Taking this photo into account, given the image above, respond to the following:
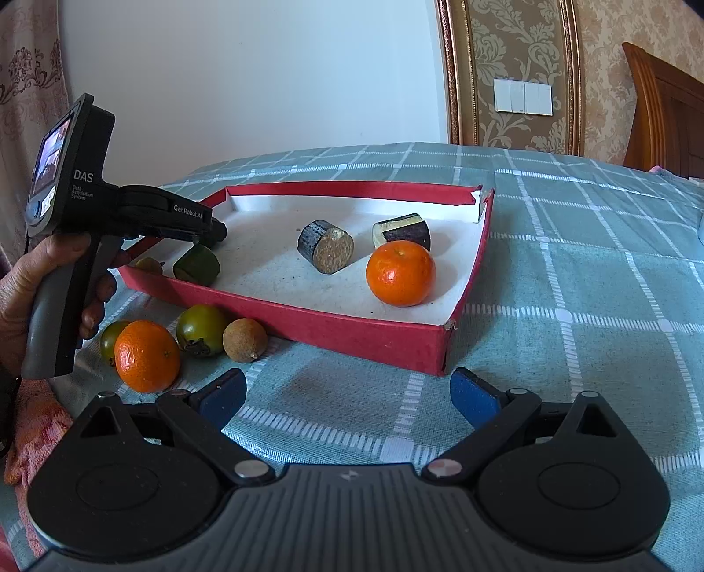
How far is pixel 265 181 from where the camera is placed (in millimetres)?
511

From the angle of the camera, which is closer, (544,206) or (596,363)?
(596,363)

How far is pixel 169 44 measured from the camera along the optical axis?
0.677 metres

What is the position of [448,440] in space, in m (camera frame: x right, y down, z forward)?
(0.045, 0.066, 0.133)

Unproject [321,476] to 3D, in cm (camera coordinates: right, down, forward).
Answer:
(-0.5, 3.4, 5.4)

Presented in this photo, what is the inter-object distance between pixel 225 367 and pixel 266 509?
15.7cm

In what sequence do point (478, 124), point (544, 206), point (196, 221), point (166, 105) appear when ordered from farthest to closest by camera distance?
1. point (166, 105)
2. point (478, 124)
3. point (544, 206)
4. point (196, 221)

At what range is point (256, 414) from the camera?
0.517ft

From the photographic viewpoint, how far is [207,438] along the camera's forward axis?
0.065 m

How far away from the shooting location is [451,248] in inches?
10.23

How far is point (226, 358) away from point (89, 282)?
11.3cm

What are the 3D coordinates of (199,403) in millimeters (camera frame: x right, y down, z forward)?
(-45, 33, 89)

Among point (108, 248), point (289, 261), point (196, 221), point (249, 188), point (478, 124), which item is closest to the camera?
point (108, 248)

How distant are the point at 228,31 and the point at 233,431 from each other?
101.2 centimetres

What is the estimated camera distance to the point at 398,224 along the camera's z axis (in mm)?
235

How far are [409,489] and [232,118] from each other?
1023mm

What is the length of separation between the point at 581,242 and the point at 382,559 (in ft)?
1.024

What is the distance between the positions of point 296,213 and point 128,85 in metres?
0.977

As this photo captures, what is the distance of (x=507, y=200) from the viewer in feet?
1.101

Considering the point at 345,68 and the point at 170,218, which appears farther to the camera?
the point at 345,68

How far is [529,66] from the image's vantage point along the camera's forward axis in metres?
0.606

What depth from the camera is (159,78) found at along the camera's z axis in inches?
29.19

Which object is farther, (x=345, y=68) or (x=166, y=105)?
(x=166, y=105)
